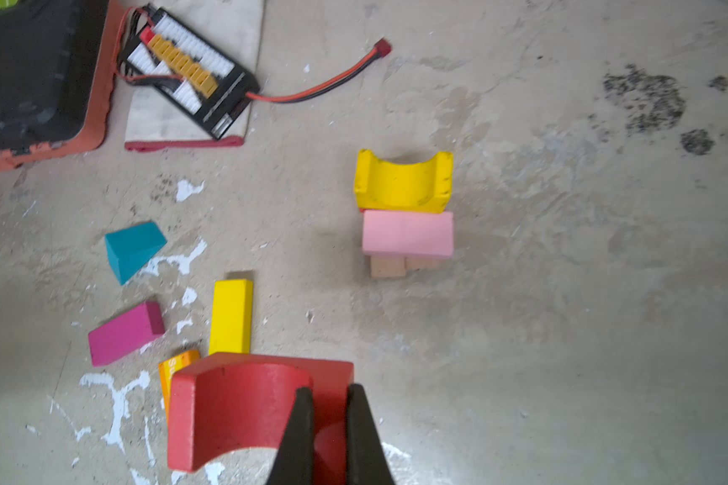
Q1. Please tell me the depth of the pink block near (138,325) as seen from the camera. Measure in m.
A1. Looks like 0.238 m.

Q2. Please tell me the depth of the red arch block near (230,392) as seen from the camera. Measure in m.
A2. Looks like 0.103 m.

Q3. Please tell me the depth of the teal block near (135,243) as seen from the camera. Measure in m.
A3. Looks like 0.256 m.

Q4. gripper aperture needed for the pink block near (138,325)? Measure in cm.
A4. Around 3.2 cm, I'd say.

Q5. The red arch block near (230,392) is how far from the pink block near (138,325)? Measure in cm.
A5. Roughly 18.3 cm in a straight line.

